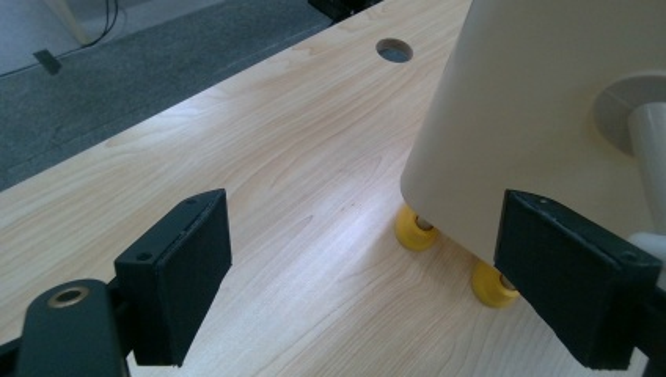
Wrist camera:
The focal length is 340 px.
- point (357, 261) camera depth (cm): 28.8
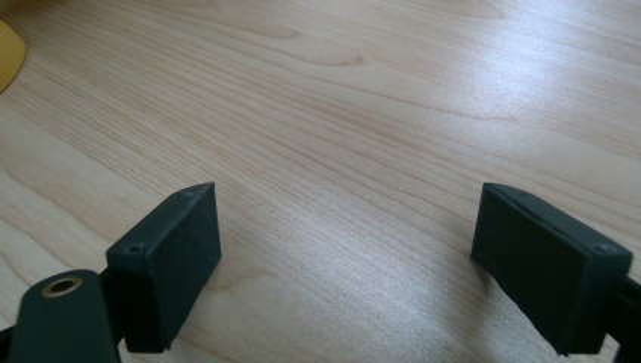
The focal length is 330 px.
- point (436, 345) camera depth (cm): 9.2
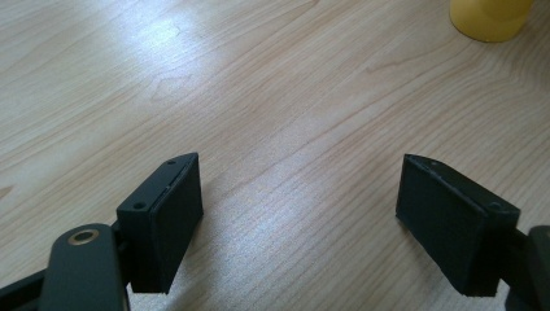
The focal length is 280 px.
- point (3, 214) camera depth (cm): 10.3
